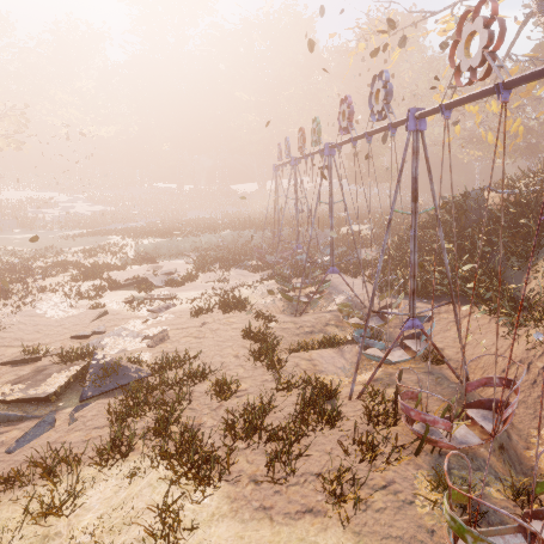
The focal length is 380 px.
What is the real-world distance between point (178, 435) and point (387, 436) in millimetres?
4170

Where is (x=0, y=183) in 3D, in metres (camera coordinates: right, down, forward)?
(-43.86, -14.44, 65.22)

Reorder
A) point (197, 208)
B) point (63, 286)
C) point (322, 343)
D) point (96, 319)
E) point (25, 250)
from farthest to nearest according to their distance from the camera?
point (197, 208) → point (25, 250) → point (63, 286) → point (96, 319) → point (322, 343)

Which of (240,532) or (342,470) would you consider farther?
(342,470)

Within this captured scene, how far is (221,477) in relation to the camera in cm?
646

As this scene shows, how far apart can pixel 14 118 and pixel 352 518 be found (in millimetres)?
46633

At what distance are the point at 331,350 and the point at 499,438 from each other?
15.8ft

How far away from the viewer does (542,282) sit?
12571 mm

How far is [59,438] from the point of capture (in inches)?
324

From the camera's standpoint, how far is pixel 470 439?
7031 millimetres

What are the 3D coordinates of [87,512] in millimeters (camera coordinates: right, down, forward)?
(-2866, 3772, 6249)

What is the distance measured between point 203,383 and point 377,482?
5183 millimetres

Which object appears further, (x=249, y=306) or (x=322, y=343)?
(x=249, y=306)

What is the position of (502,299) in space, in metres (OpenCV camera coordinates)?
(7.60, 0.90, 12.08)

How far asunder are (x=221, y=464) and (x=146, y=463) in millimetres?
1464

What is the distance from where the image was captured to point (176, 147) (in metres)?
70.7

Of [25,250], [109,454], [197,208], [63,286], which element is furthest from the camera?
[197,208]

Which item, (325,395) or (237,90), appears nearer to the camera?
(325,395)

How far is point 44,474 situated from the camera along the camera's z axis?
660cm

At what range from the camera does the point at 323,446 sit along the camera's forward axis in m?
7.21

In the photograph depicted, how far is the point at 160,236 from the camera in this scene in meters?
32.2

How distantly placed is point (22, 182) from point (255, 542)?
8047 centimetres

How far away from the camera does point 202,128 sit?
68126 mm
